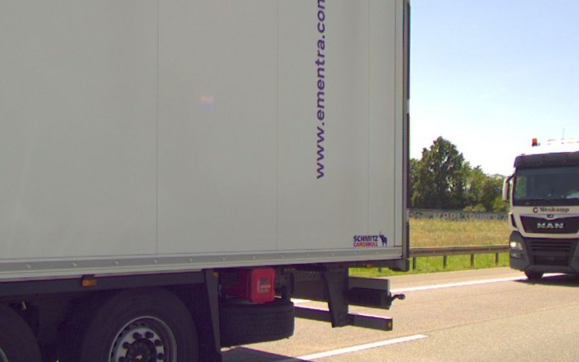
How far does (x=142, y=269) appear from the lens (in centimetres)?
492

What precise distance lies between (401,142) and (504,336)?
387cm

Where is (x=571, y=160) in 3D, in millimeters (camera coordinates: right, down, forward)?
(7367, -484, 19286)

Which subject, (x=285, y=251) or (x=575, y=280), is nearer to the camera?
(x=285, y=251)

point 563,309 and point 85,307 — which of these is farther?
point 563,309

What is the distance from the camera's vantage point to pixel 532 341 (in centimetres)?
905

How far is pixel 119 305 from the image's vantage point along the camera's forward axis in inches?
192

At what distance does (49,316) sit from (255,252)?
2.39 metres

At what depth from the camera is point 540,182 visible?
21172 millimetres

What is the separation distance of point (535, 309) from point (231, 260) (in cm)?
863

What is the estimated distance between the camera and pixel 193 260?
500 cm

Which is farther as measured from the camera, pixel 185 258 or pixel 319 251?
pixel 319 251

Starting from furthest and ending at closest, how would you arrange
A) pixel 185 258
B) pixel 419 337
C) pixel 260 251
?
1. pixel 419 337
2. pixel 260 251
3. pixel 185 258

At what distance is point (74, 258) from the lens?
426 centimetres

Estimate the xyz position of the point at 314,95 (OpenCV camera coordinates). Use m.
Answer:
(0.19, -0.70, 6.04)

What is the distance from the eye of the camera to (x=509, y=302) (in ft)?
44.3

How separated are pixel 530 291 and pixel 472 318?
5285 mm

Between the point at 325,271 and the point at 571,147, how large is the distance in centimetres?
1470

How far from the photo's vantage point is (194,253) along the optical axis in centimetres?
500

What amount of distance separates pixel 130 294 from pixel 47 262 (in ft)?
2.83

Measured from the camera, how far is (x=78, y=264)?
14.0 feet

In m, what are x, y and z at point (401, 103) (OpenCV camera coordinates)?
(1.06, -0.72, 6.92)

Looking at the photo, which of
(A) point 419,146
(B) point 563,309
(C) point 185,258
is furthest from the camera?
(B) point 563,309
